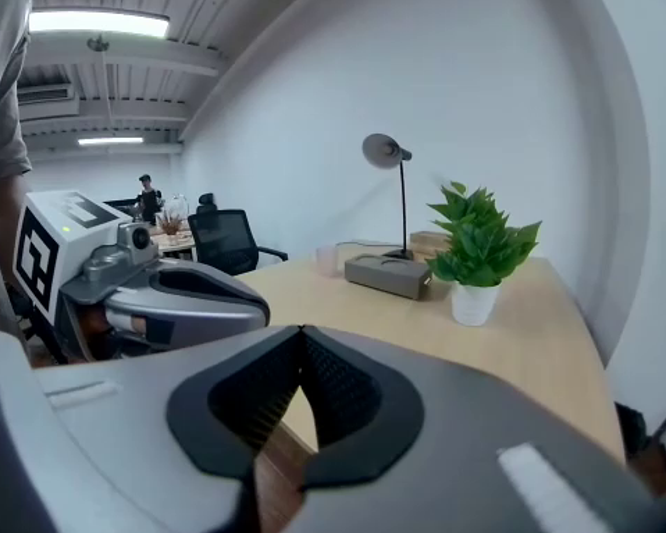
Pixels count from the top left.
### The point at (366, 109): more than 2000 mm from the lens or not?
No

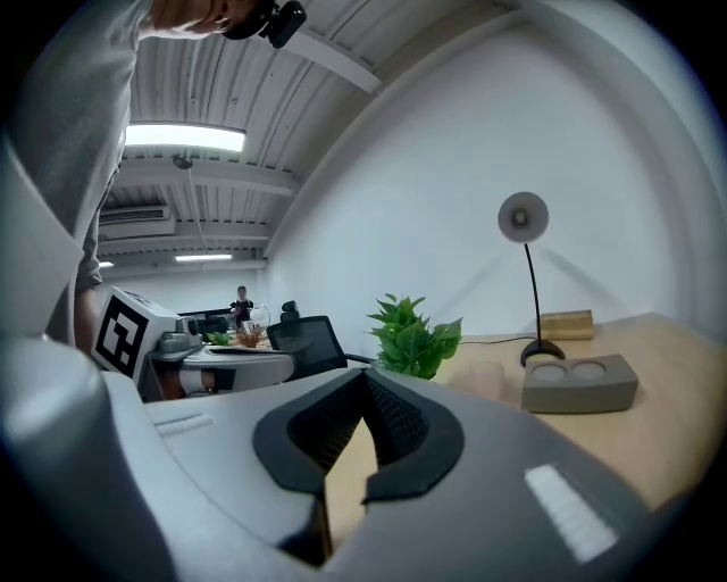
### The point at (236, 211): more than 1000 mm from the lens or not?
Yes

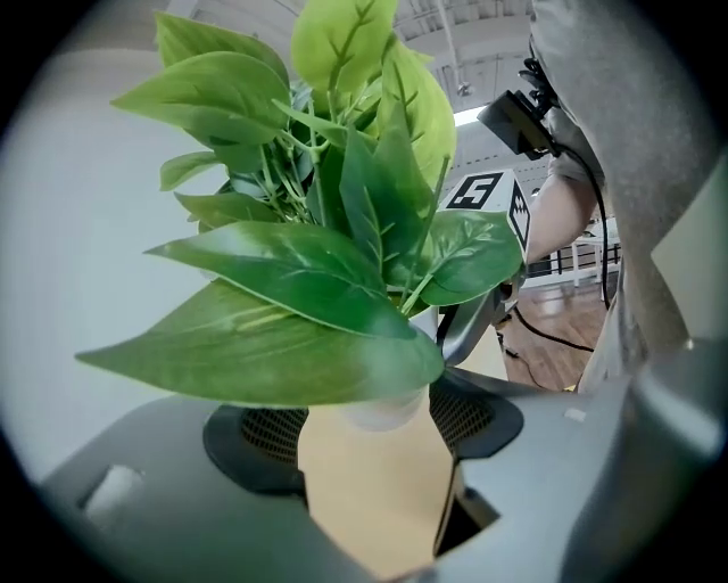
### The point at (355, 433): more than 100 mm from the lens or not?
Yes

